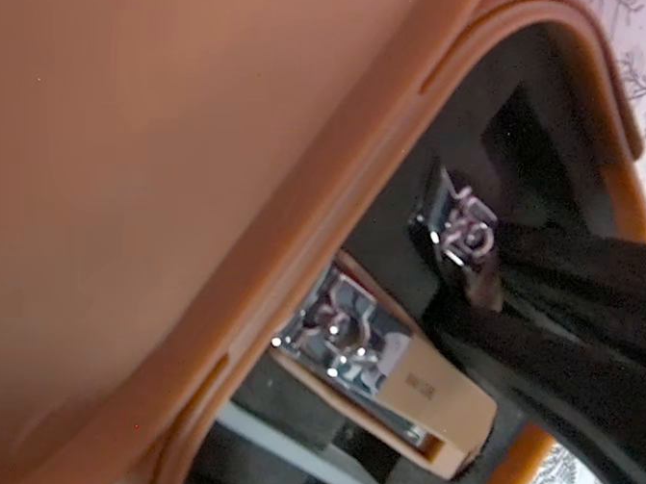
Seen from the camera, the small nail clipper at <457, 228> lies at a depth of 12.6 centimeters.
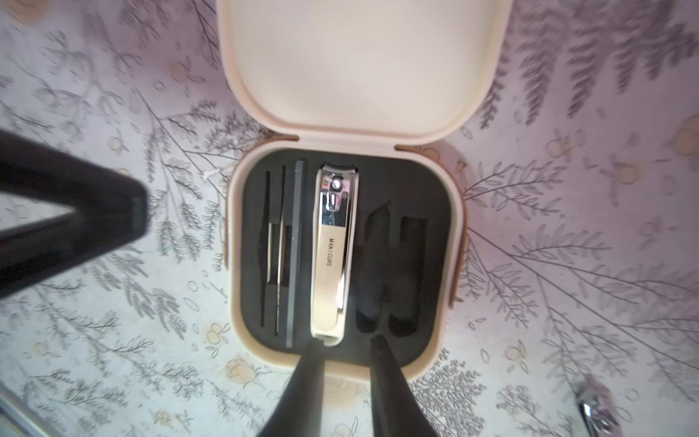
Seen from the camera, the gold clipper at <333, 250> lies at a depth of 11.7 centimeters.
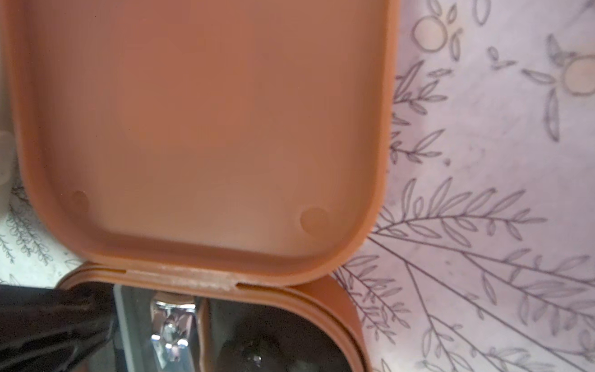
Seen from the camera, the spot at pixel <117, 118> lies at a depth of 8.5 centimeters.
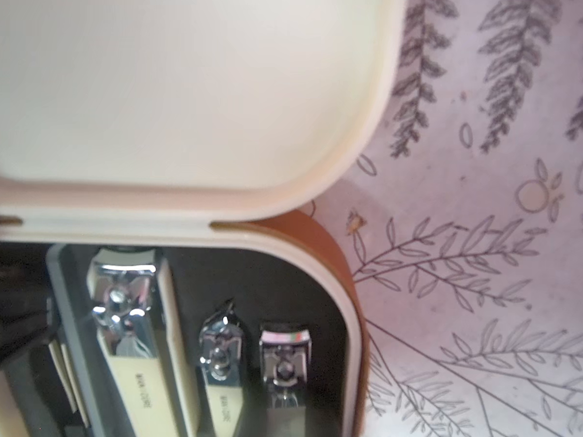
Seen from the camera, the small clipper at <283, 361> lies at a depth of 8.8 centimeters.
